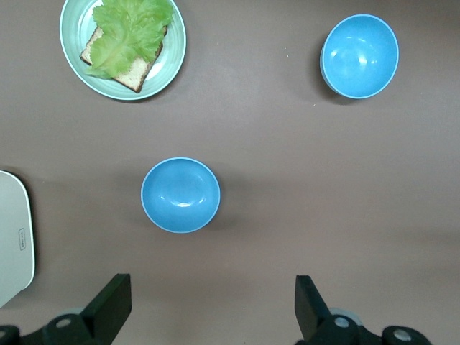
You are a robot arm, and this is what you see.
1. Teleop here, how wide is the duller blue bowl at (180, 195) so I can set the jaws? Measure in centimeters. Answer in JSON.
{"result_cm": 13.4}
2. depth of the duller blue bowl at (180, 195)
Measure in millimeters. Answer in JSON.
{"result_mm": 525}
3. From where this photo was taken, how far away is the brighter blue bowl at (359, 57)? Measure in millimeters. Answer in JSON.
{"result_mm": 507}
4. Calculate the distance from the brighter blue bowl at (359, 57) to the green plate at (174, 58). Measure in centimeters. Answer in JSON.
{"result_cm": 33.5}
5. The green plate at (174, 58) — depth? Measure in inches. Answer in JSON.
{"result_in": 18.8}
